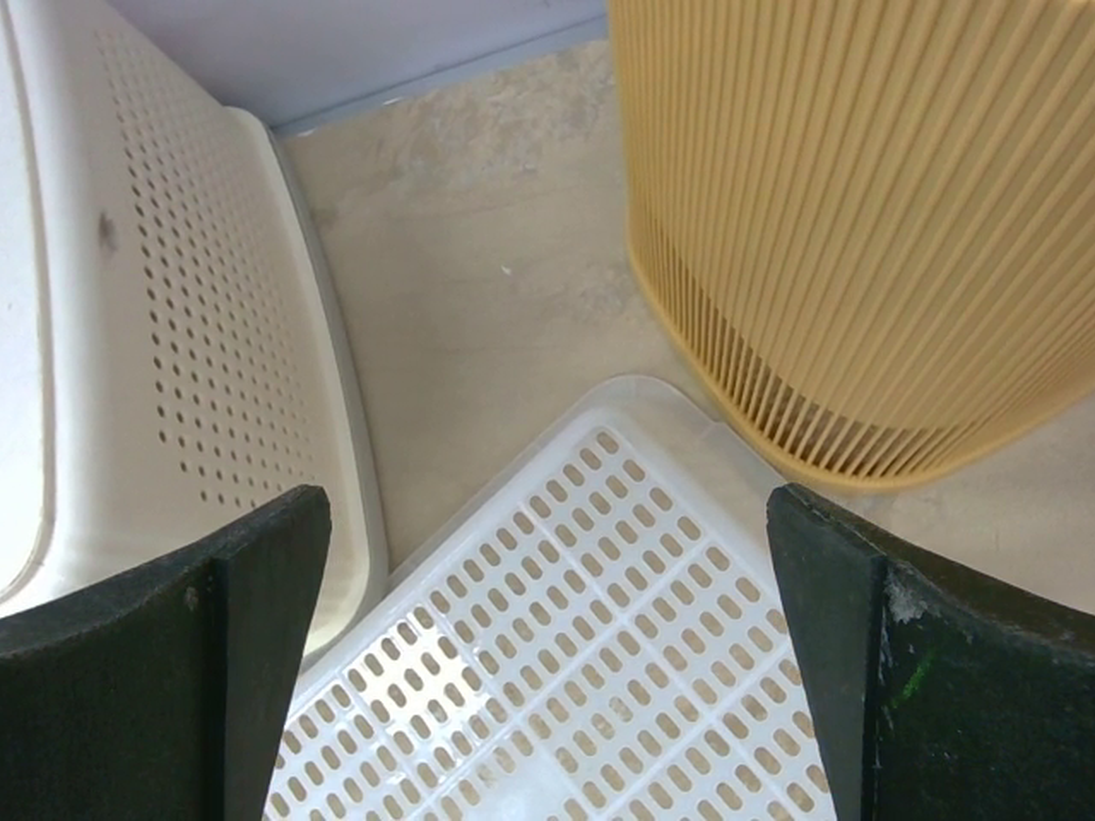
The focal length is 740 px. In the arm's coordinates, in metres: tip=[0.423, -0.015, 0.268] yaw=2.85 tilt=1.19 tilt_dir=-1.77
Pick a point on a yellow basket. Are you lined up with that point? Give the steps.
Yellow basket: pixel (947, 180)
Where the gripper would land if lowered vertically: (638, 567)
Error right in the picture: about 0.091 m
Error up in the picture: about 0.073 m
Picture right, in the arm's axes = (cos(yaw), sin(yaw)) = (cos(2.85), sin(2.85)) = (-0.958, 0.287)
Picture up, in the arm's axes = (-sin(yaw), cos(yaw)) = (-0.287, -0.958)
Move = error right * picture right + error up * picture up = 0.091 * (-0.958, 0.287) + 0.073 * (-0.287, -0.958) = (-0.108, -0.044) m
Target = tip + move = (0.423, -0.015) + (-0.108, -0.044) = (0.315, -0.059) m
Distance to move = sqrt((-0.108)^2 + (-0.044)^2) = 0.117 m
Lined up (within 0.02 m)? 0.117 >= 0.02, so no
